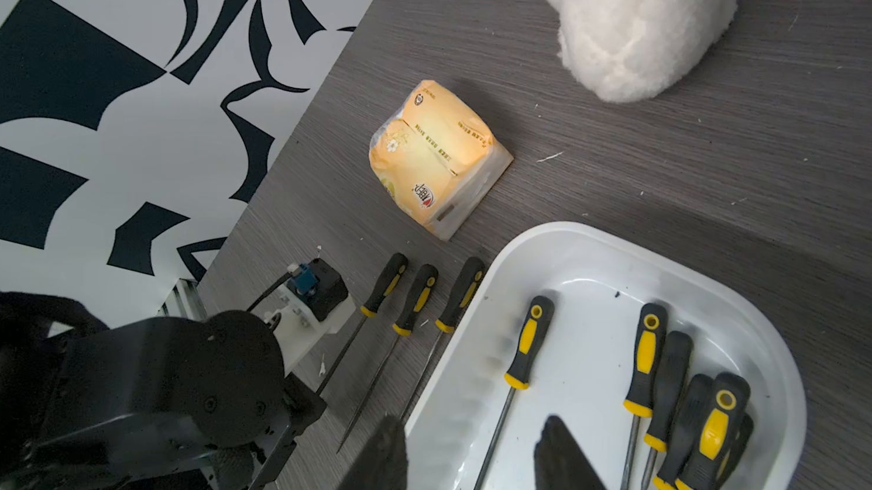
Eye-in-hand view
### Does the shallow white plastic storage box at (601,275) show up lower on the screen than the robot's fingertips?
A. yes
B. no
B

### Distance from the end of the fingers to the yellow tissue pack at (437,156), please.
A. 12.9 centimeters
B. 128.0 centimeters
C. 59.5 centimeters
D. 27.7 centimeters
D

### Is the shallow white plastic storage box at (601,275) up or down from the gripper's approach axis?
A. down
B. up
A

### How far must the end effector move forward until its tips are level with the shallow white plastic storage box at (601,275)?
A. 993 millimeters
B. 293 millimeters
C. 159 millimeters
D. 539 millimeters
C

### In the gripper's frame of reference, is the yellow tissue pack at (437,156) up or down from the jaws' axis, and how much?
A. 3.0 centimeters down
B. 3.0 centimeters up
A

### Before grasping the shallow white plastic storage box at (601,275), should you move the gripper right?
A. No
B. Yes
B

